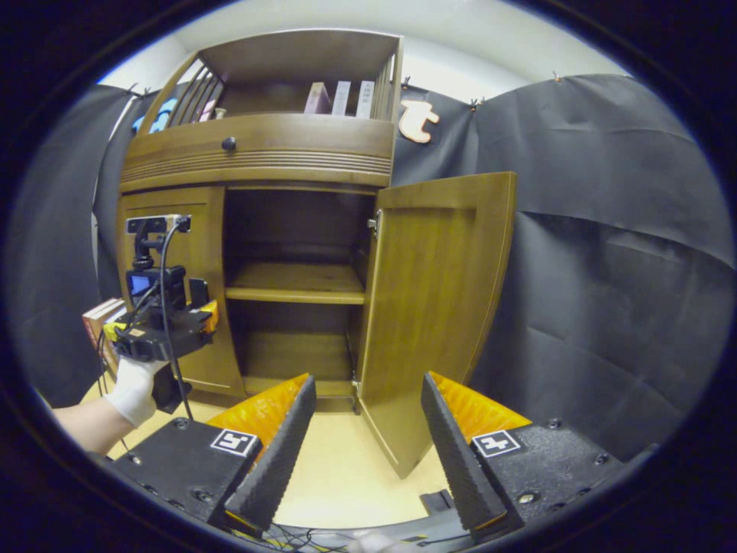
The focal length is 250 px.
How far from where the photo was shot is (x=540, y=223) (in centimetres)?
68.4

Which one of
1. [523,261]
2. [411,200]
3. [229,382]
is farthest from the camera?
[523,261]

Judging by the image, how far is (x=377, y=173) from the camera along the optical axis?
1.261ft

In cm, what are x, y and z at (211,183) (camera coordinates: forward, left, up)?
(33.7, 27.5, 18.8)

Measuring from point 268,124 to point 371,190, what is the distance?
0.776ft

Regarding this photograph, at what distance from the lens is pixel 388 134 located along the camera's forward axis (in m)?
0.368

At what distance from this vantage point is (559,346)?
23.13 inches

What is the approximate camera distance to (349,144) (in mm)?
362

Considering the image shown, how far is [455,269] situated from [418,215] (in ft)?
0.336

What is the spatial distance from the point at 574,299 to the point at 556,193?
393 mm

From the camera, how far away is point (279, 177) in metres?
0.356

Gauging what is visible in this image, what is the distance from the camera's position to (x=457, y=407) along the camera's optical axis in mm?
101

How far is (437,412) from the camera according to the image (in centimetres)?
10.4

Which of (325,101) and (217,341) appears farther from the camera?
(325,101)

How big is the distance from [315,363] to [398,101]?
76.7 cm

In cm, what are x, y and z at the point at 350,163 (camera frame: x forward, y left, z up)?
(37.2, 3.0, 21.5)

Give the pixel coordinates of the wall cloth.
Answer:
(613, 253)

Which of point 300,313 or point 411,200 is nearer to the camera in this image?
point 411,200
